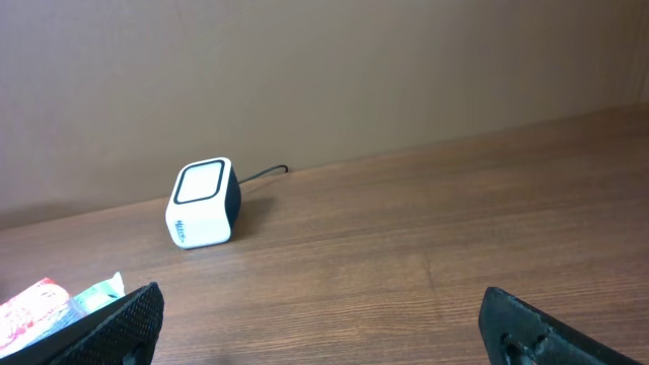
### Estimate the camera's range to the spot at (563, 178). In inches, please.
The spot at (563, 178) has a depth from the camera of 16.7 in.

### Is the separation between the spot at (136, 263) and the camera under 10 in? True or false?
False

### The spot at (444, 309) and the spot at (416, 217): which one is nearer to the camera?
Between the spot at (444, 309) and the spot at (416, 217), the one more in the foreground is the spot at (444, 309).

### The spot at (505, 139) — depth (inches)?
From the lens, the spot at (505, 139) is about 21.9 in away.

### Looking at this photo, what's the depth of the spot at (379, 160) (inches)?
Seen from the camera, the spot at (379, 160) lies at a depth of 23.3 in.

